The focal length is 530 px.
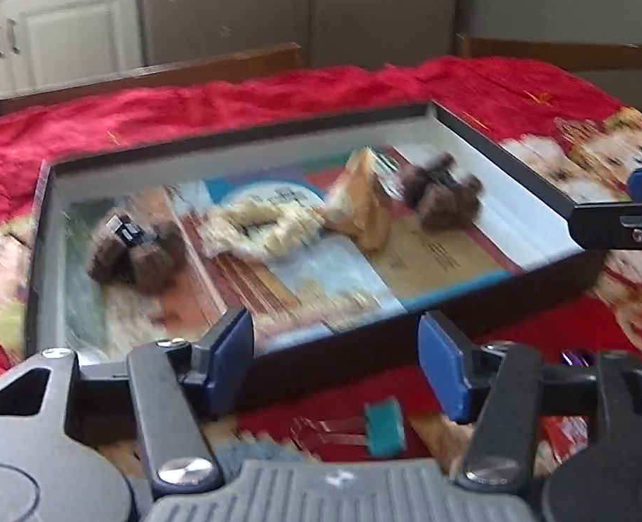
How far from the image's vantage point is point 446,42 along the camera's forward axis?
1515 millimetres

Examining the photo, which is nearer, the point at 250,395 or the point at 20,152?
the point at 250,395

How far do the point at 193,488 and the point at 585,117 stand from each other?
1.882 ft

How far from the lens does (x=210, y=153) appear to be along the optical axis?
1.264 feet

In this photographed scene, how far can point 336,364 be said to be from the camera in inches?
9.48

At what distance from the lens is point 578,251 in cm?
26.9

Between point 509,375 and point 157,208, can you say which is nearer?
point 509,375

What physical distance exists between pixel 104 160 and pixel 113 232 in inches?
3.97

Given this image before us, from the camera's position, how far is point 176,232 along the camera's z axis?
29.7 centimetres

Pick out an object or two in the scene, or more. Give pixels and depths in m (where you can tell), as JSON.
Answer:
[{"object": "shallow black tray", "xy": [234, 138], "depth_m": 0.390}, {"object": "cream braided ring", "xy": [263, 228]}, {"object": "tan wedge", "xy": [362, 203], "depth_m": 0.318}, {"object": "teal clip", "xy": [383, 425], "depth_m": 0.229}, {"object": "brown fuzzy bear clip", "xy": [135, 255], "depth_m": 0.277}]

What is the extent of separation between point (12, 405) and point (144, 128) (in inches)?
16.85

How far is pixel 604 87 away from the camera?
64.2 cm

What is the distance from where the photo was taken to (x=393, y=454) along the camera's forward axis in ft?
0.723

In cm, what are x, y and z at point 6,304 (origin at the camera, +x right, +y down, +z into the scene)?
(-19.5, 3.3, 28.4)

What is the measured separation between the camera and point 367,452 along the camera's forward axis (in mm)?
224

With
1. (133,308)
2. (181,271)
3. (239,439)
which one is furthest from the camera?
(181,271)

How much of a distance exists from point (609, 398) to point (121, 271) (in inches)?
10.57

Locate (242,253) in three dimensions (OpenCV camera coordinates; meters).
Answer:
(-0.046, -0.004, 0.309)
